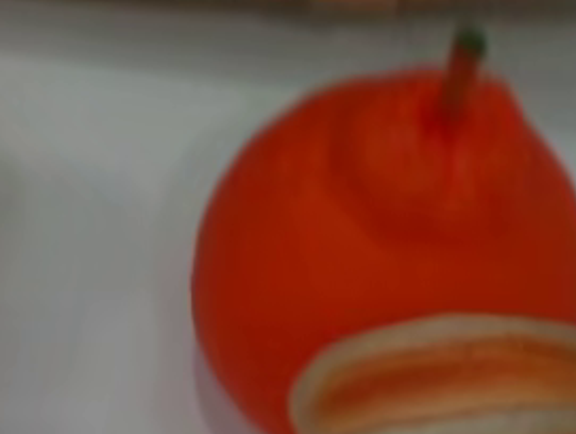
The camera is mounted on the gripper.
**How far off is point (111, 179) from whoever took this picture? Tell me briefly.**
About 328 mm from the camera.

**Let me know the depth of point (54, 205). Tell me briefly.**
Close to 321 mm.

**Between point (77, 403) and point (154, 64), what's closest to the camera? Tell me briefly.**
Closer: point (77, 403)

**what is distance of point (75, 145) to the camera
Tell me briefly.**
331 mm.

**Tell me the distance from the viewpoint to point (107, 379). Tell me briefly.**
Somewhere near 300 mm.

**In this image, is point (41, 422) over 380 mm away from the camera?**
no

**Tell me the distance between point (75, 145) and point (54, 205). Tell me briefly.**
Around 19 mm.

